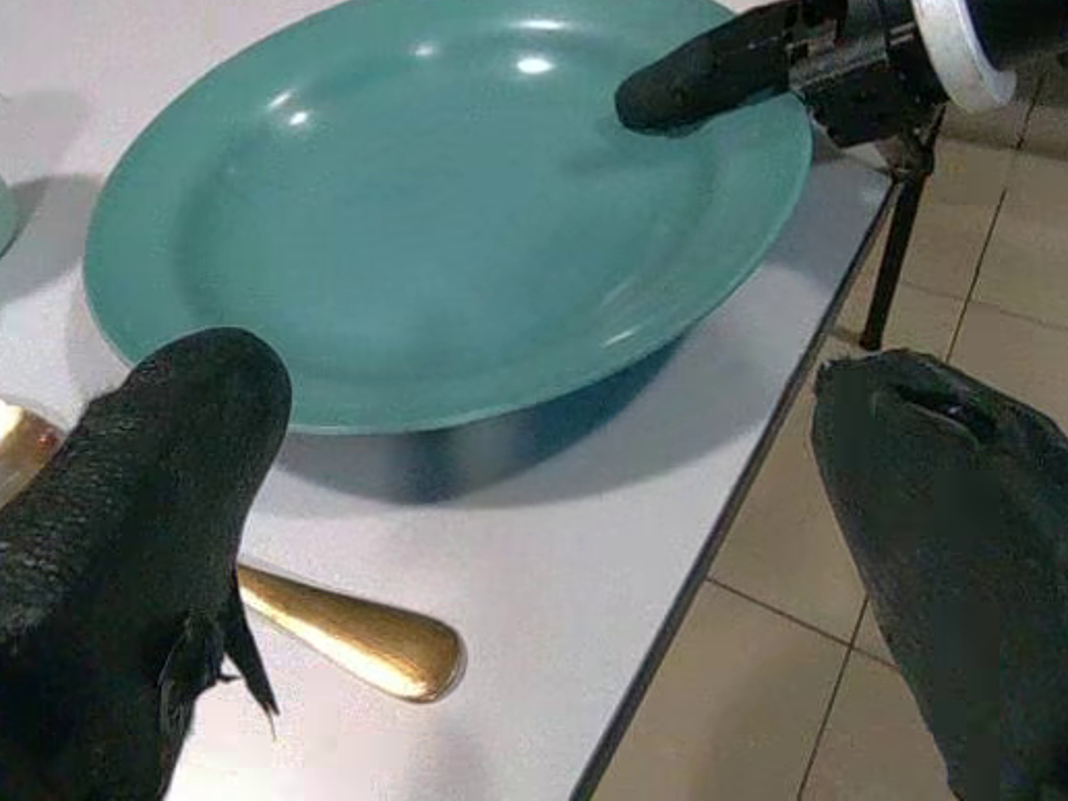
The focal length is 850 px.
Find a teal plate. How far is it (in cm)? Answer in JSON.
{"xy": [408, 191], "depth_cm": 29.8}
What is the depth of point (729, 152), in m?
0.262
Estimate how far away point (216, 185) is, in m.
0.308
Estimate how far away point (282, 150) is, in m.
0.325
